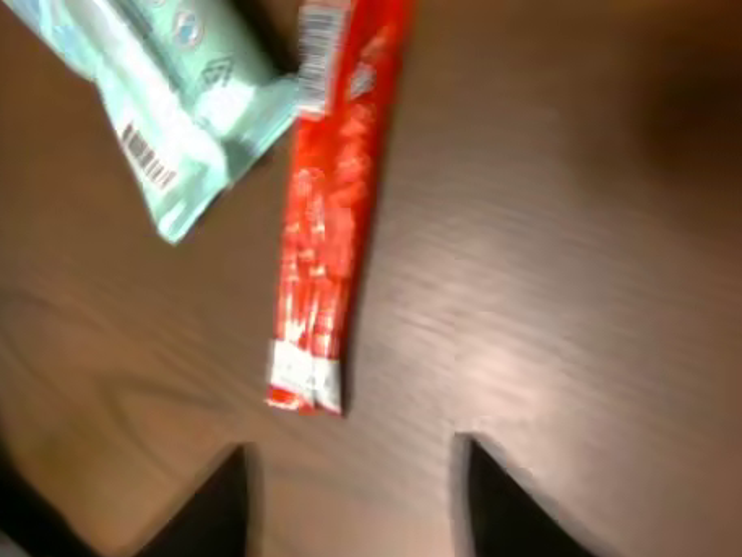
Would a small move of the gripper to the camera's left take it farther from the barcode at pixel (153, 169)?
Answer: no
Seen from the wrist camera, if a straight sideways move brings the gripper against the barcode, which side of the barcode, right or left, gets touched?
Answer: right
